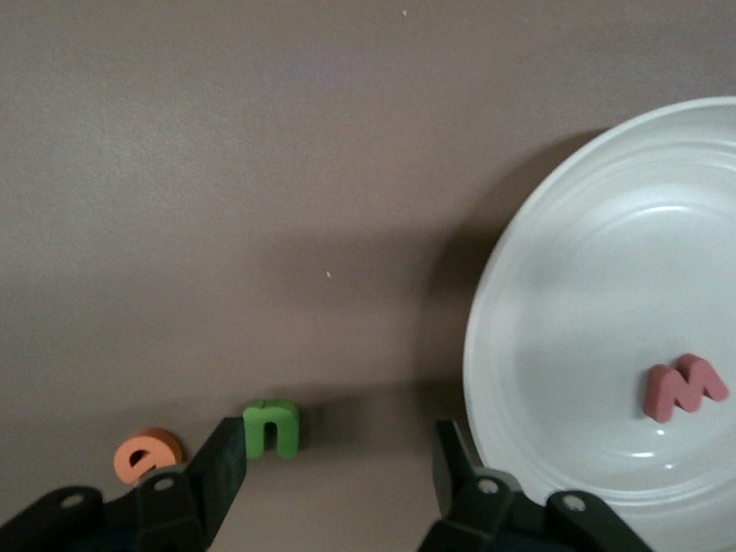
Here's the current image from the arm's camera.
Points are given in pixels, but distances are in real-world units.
| line length the spot at pixel [260, 213] to the spot at pixel [443, 209] | 7.5 cm |
| Euclidean distance the spot at pixel [230, 403] to the spot at pixel [455, 344] | 10.2 cm |
| the spot at pixel [566, 252] distance to camera | 18.8 cm |
